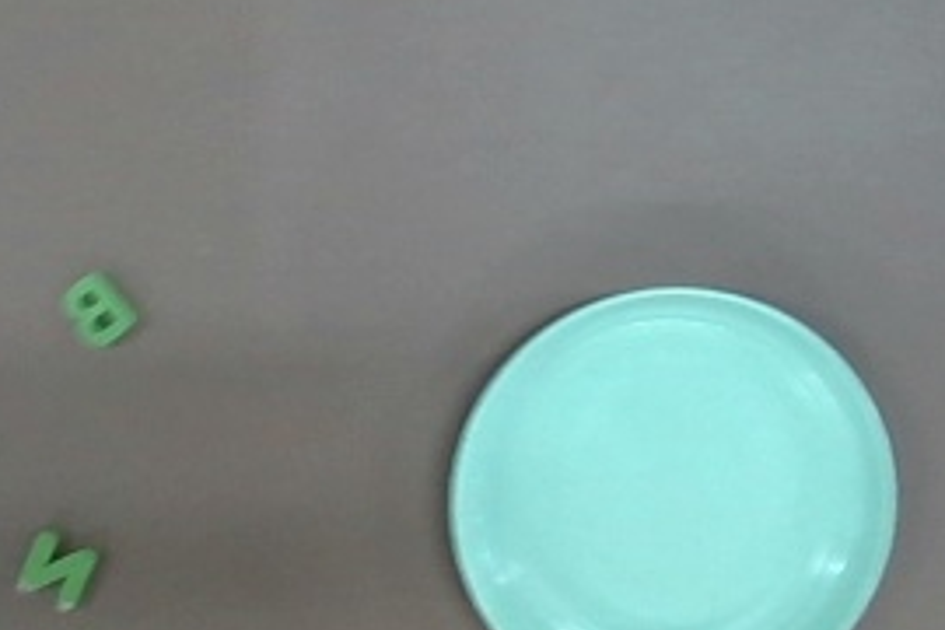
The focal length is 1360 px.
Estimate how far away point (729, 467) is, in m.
0.625
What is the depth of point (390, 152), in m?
0.615
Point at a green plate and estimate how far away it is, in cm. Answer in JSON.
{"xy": [677, 470], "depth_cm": 62.6}
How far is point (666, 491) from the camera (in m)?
0.627
